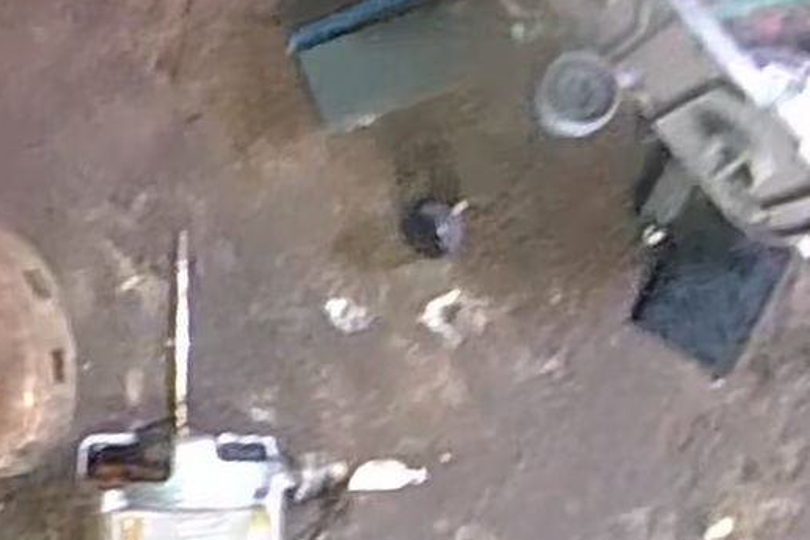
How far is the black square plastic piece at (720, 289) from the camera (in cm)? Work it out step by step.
Endpoints: (737, 229), (669, 349)
Real size ≈ 6.3 cm
Apparent size = sqrt((737 - 669)^2 + (349 - 229)^2) = 138 px
Focal length ≈ 1200 px
Depth = focal length * real size / apparent size = 1200 * 6.3 / 138 = 54.8 cm
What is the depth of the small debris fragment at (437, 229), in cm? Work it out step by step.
Endpoints: (399, 228), (464, 228)
Real size ≈ 3.0 cm
Apparent size = 464 - 399 = 65 px
Depth = focal length * real size / apparent size = 1200 * 3.0 / 65 = 55.4 cm
